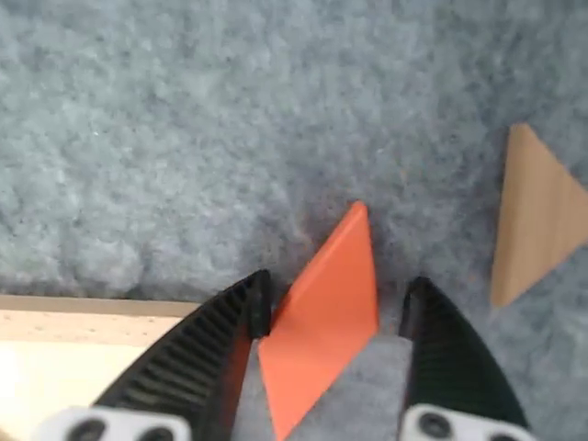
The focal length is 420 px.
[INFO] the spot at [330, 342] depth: 11cm.
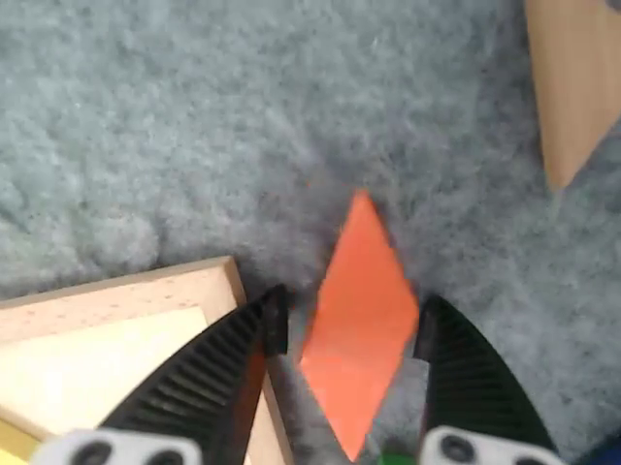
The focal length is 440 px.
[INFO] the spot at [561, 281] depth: 12cm.
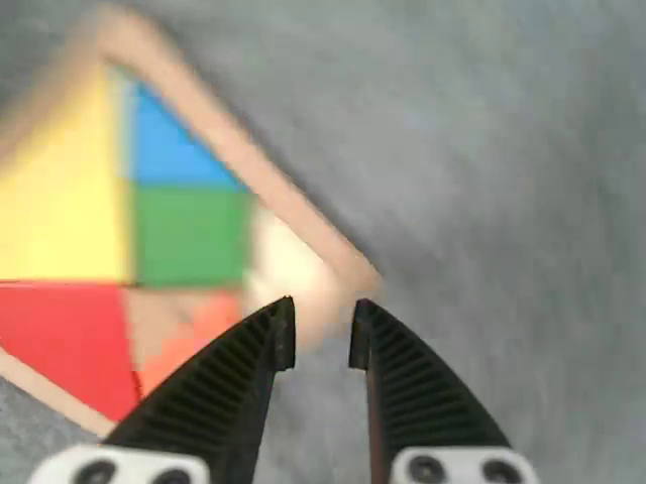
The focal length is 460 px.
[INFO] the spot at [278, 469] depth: 20cm.
